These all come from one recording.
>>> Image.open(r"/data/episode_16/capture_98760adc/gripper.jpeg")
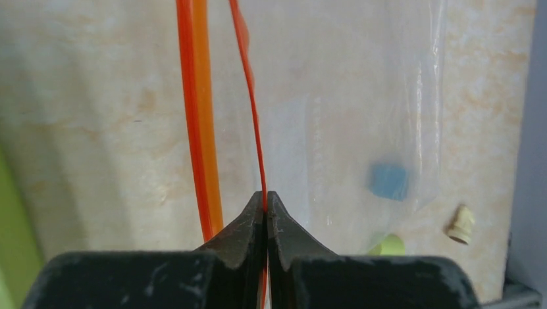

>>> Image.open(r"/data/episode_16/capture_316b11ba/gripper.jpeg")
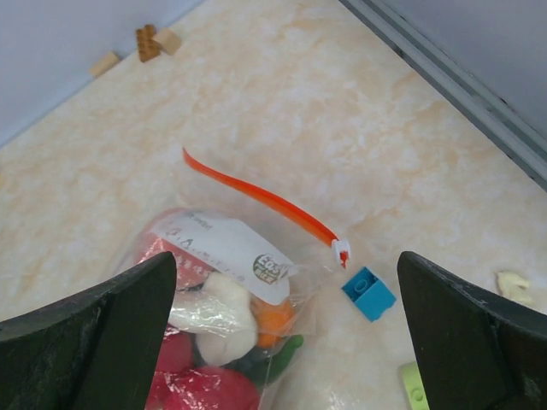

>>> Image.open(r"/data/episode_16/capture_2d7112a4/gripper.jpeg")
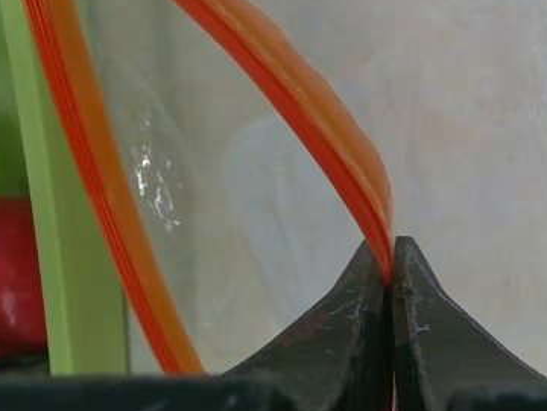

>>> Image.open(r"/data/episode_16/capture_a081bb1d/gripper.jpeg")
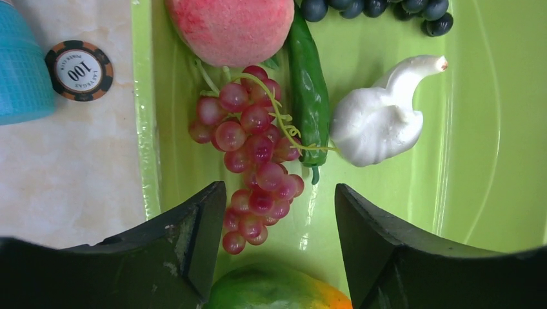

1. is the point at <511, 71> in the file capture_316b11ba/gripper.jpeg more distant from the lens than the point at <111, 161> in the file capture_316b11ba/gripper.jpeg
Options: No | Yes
No
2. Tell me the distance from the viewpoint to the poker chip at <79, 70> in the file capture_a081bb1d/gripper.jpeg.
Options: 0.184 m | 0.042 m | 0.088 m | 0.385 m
0.184 m
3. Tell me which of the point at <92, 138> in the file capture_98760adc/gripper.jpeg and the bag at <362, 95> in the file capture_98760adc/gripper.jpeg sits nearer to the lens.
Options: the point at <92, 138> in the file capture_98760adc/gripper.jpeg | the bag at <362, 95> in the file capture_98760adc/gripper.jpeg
the point at <92, 138> in the file capture_98760adc/gripper.jpeg
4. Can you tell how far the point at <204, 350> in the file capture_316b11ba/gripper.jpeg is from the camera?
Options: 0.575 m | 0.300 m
0.300 m
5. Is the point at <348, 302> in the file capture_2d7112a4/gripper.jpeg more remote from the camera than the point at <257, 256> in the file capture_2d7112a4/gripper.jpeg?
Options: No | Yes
No
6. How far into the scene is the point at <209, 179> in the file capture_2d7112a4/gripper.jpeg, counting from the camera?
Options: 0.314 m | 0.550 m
0.314 m
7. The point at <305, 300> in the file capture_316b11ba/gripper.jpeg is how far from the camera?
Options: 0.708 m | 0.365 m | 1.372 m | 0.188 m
0.365 m
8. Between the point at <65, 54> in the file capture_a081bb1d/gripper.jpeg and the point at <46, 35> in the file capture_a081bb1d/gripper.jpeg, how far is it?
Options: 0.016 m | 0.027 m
0.016 m
